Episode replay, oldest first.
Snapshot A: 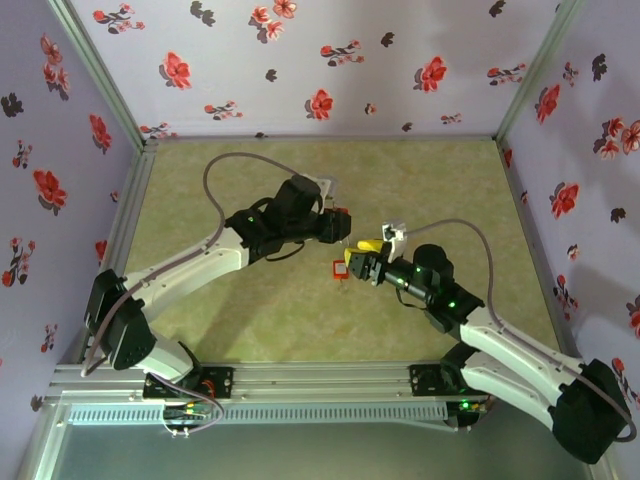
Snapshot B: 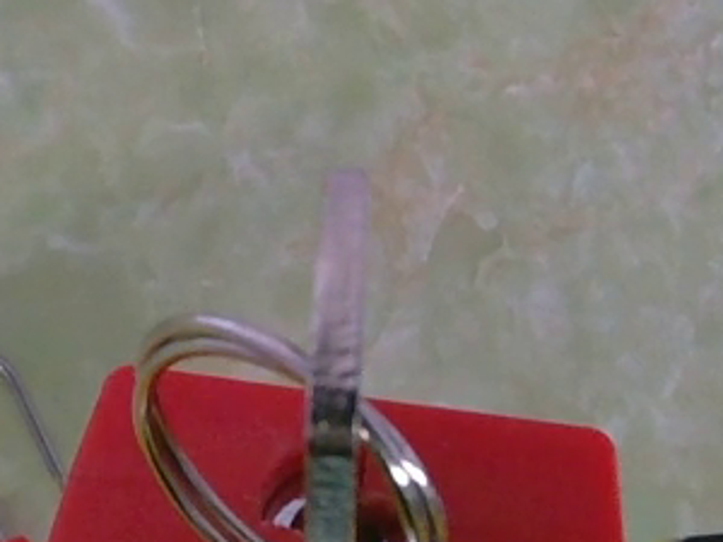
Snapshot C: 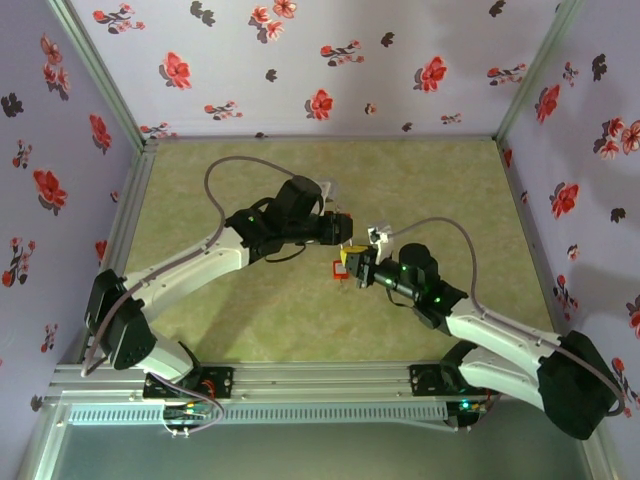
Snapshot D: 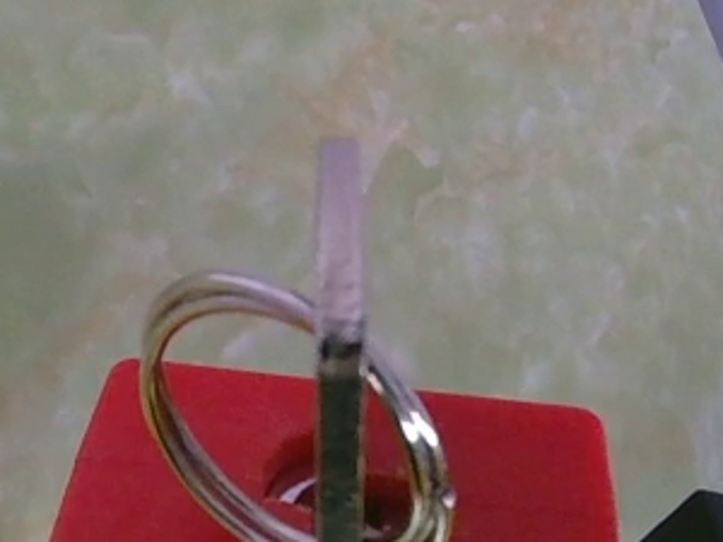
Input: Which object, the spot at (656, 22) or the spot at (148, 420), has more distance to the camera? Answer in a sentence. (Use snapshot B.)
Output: Between the spot at (656, 22) and the spot at (148, 420), the object deeper in the scene is the spot at (656, 22).
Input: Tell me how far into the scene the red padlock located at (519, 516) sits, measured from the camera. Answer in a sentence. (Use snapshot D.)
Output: By my estimate, the red padlock located at (519, 516) is 0.067 meters from the camera.
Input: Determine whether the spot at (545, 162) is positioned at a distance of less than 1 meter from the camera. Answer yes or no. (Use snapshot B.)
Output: yes
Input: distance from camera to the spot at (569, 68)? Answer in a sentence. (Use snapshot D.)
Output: In camera coordinates, the spot at (569, 68) has a depth of 0.498 meters.
